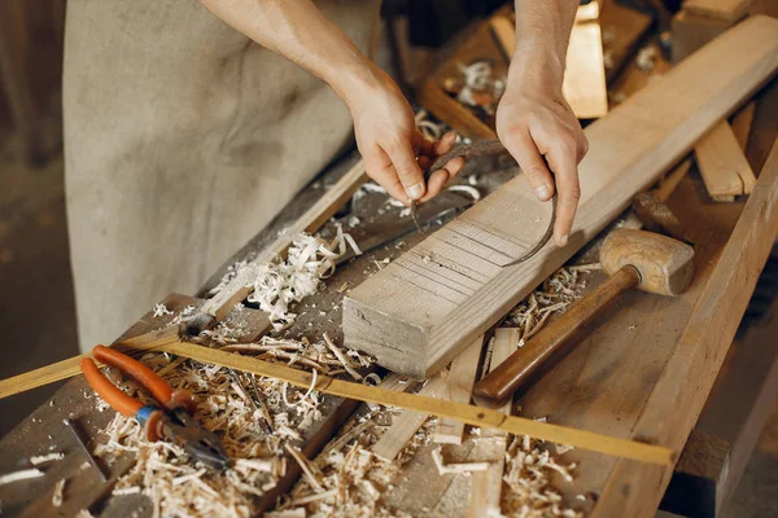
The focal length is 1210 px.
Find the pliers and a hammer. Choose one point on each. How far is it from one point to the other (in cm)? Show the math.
Pliers: pixel (152, 415), depth ≈ 111.6 cm
Hammer: pixel (569, 328), depth ≈ 122.8 cm
Offset across the image ≈ 41.0 cm
Depth offset = 122.8 - 111.6 = 11.2 cm
Straight-line distance = √(offset across the image² + depth offset²) = √(41.0² + 11.2²) = 42.5 cm
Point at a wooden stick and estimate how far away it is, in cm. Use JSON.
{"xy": [431, 404], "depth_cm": 114.2}
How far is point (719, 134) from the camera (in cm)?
161.9
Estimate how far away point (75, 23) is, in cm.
157.2
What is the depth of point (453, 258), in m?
1.278
